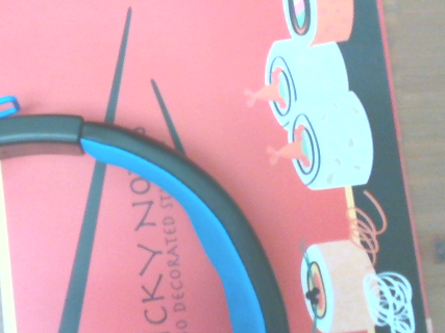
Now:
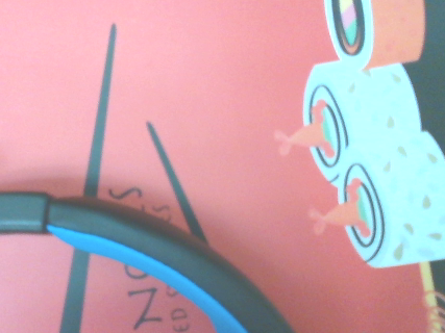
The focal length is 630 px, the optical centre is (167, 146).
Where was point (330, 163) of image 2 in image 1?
[283, 113]
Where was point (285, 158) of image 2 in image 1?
[250, 109]
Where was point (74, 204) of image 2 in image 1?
[100, 125]
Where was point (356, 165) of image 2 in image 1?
[302, 115]
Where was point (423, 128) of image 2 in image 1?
[350, 89]
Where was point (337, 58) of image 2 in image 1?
[290, 37]
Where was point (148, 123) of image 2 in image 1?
[152, 80]
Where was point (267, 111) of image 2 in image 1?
[238, 74]
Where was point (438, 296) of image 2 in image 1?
[357, 211]
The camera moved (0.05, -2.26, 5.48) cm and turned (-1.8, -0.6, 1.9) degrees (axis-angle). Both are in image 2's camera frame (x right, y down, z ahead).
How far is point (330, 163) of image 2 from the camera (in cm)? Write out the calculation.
Same point in image 1: (283, 113)
Lens distortion: small
With the camera's turn undone = (283, 113) rotated by (1.8, 0.6, -1.9) degrees = (289, 89)
Parallax in y = 89 - 163 = -74 px
Pixels from centre = 89 - 146 = -57 px
Depth = (focal length × move down - pixels from centre × move ahead) / parallax = (630 × (-2.26) - (-57) × 5.48) / (-74) = (-1423.8 - (-312.36)) / (-74) = -1111.44 / (-74) = 15.0 cm
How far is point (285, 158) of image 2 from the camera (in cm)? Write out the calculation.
Same point in image 1: (250, 109)
Lens distortion: small
With the camera's turn undone = (250, 109) rotated by (1.8, 0.6, -1.9) degrees = (255, 86)
Parallax in y = 86 - 158 = -72 px
Pixels from centre = 86 - 146 = -60 px
Depth = (focal length × move down - pixels from centre × move ahead) / parallax = (630 × (-2.26) - (-60) × 5.48) / (-72) = (-1423.8 - (-328.8)) / (-72) = -1095 / (-72) = 15.2 cm
